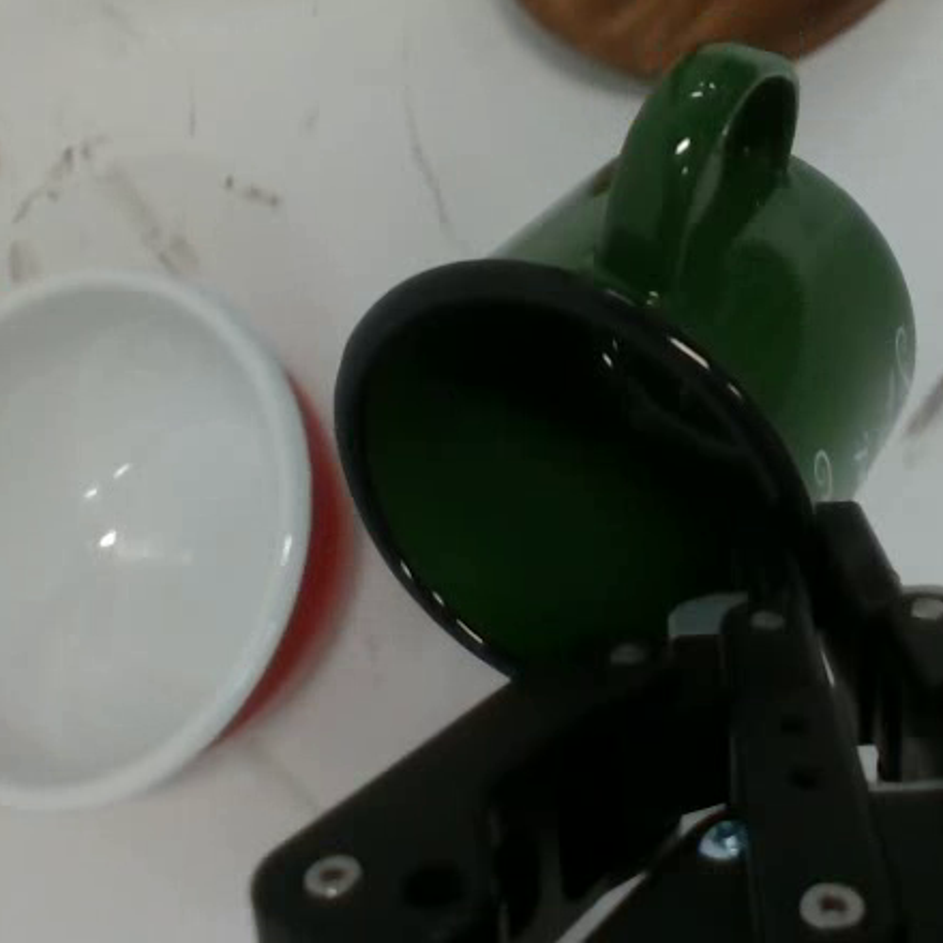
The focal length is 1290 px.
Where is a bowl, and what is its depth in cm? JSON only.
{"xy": [88, 599], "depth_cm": 39.9}
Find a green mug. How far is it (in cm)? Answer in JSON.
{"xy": [764, 320], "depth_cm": 19.7}
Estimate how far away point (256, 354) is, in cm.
33.8
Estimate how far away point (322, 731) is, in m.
0.377
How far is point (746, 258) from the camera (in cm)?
20.1
